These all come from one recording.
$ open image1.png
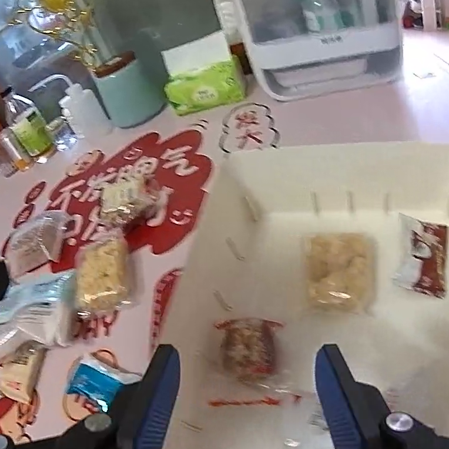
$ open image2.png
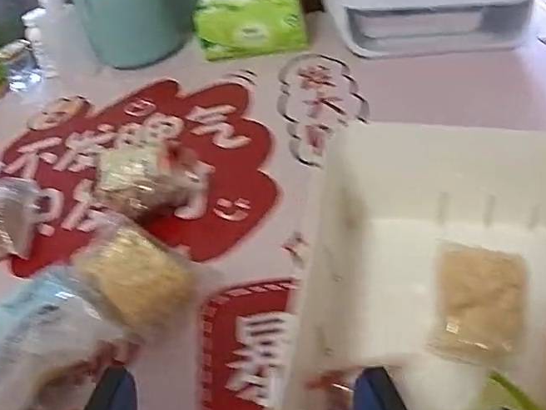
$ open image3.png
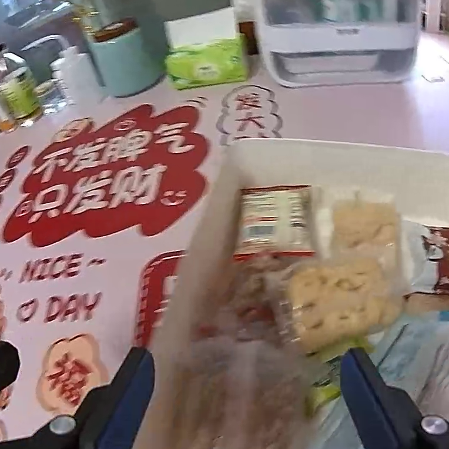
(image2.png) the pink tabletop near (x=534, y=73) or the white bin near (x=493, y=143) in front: The white bin
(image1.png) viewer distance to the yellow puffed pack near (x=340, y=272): 304 millimeters
